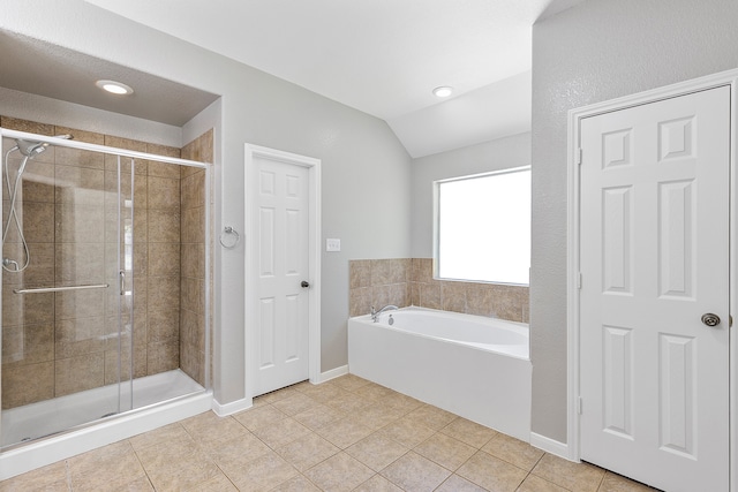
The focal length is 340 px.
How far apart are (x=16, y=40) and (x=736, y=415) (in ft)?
13.2

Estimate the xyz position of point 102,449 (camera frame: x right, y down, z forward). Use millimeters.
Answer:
(-1644, 1257, 2090)

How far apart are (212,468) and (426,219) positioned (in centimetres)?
306

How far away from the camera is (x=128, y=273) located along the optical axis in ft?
8.54

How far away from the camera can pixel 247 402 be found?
8.61ft

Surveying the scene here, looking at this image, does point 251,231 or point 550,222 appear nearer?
point 550,222

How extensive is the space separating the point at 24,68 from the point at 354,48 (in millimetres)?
2067

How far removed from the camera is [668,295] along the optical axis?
5.59 feet

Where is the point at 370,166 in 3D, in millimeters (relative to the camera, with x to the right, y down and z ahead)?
(18, -849, 3621)

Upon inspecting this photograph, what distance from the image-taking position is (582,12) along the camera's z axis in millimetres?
1949

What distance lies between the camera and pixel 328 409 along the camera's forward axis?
2611 mm

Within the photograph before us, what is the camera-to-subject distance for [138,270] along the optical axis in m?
2.78

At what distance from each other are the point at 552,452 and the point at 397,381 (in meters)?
1.25

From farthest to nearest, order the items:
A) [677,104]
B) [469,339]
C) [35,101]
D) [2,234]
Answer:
[469,339] > [35,101] > [2,234] > [677,104]

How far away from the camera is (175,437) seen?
2234 mm

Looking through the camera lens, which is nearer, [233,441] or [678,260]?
[678,260]

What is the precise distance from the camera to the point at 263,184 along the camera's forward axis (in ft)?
9.27

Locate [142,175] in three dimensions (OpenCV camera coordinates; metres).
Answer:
(-1.81, -0.56, 2.71)

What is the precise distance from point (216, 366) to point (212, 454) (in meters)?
0.66

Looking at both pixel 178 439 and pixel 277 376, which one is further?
pixel 277 376

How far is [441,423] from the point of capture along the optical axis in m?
2.40

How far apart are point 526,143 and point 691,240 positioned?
188 centimetres

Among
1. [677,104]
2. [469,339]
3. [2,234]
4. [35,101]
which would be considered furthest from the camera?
[469,339]
